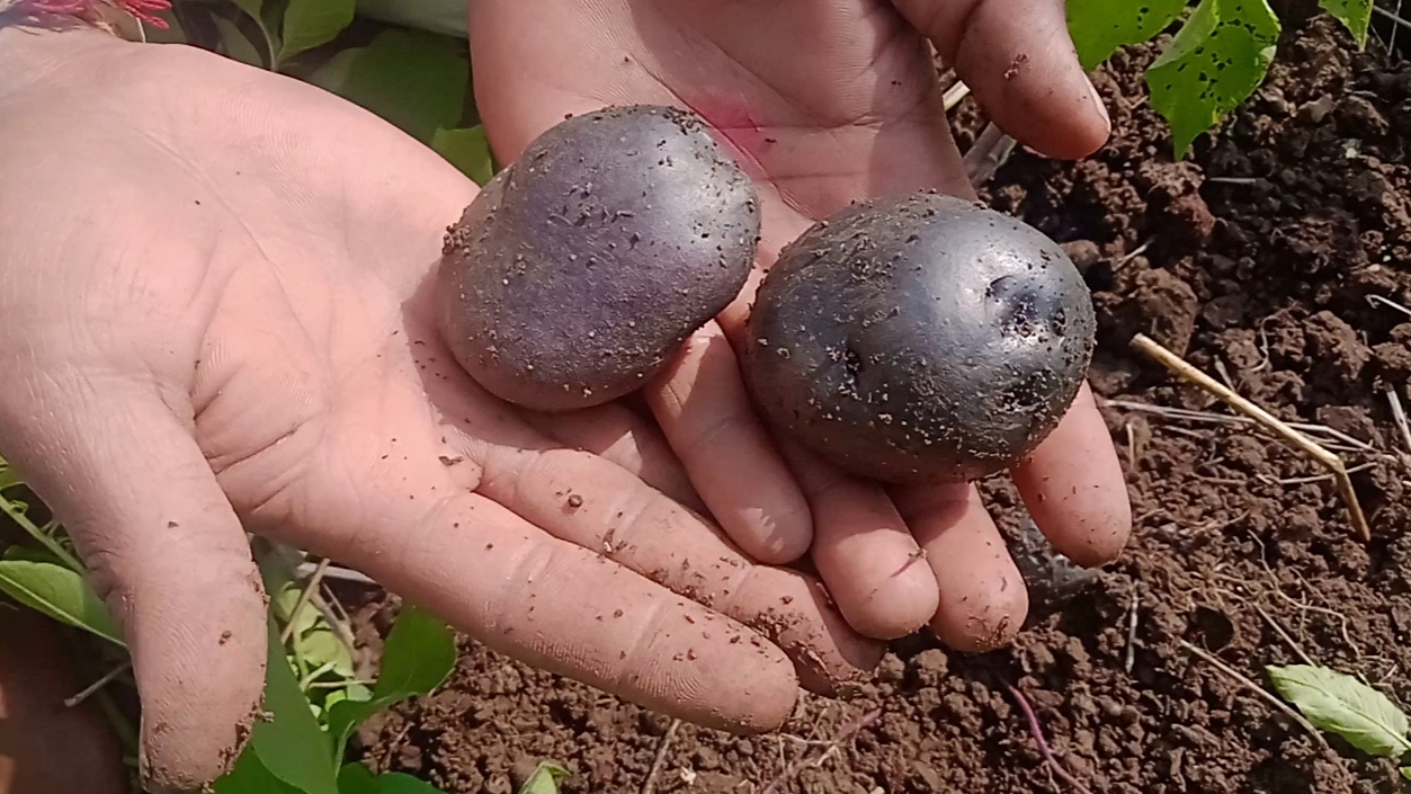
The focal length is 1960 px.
- I'm curious how wide the plant stem seen at (1258, 692) is.
- ~0.2 cm
- Confirm or deny: the dark potato seen at (920, 340) is wider than 3 cm. (yes/no)
- yes
- How long is the dry twig seen at (1267, 422) from one end to the other?
- ~6.9 cm
- farther from camera: the dry twig seen at (1267, 422) or the green leaf seen at (400, 671)?
- the dry twig
- How far is the dark potato seen at (920, 340) from me, looking through this camera?
- ~34.7 cm
